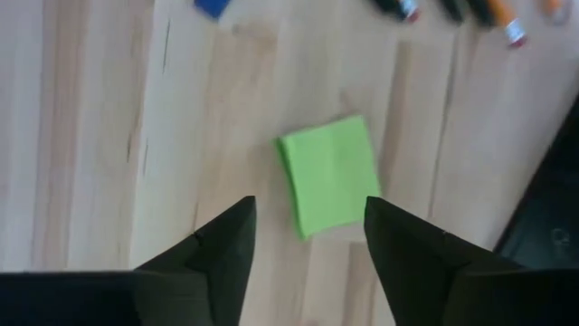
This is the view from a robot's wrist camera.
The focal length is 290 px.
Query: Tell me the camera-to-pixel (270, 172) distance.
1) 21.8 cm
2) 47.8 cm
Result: 1
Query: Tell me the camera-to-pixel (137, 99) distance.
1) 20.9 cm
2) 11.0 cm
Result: 1
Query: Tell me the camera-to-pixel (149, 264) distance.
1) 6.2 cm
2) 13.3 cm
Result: 1
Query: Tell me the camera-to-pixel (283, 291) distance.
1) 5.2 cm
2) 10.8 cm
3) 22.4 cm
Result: 3
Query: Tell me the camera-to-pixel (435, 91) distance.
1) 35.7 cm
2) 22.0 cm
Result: 2
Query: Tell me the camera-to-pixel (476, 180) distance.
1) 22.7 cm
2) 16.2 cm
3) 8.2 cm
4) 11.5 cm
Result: 1
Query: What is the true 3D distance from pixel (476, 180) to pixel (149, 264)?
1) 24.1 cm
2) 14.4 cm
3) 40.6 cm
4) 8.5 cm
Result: 1
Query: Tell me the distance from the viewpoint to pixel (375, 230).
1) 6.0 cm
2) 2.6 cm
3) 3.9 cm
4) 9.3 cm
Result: 4
